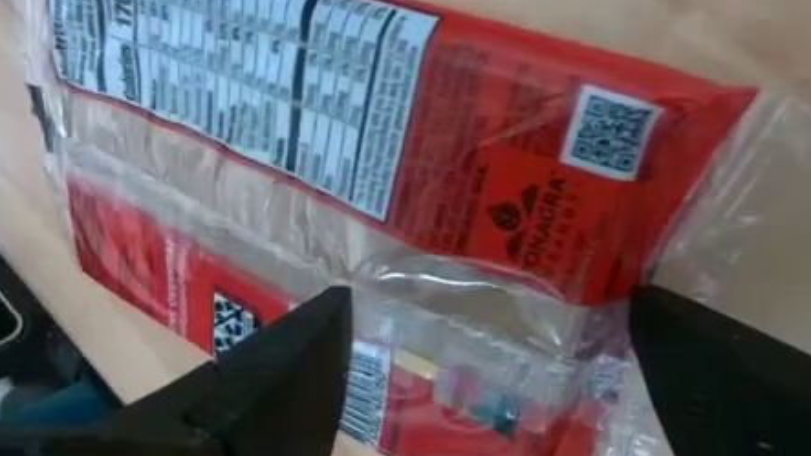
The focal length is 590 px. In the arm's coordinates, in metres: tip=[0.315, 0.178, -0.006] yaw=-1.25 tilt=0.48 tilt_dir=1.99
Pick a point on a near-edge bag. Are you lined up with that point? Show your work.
Near-edge bag: pixel (379, 222)
Spot straight below the gripper: (493, 307)
Gap right in the picture ≈ -0.020 m
Gap up in the picture ≈ 0.015 m
Picture right, in the arm's axes = (cos(yaw), sin(yaw)) = (cos(-1.25), sin(-1.25)) = (0.315, -0.949)
Picture up, in the arm's axes = (-sin(yaw), cos(yaw)) = (0.949, 0.315)
Move = gap right × picture right + gap up × picture up = -0.020 × (0.315, -0.949) + 0.015 × (0.949, 0.315) = (0.008, 0.024) m
New position = tip + move = (0.315, 0.178) + (0.008, 0.024) = (0.323, 0.202) m
Length of the move = √(0.008² + 0.024²) = 0.025 m
Lined up (within 0.02 m)? 0.025 ≥ 0.02, so no
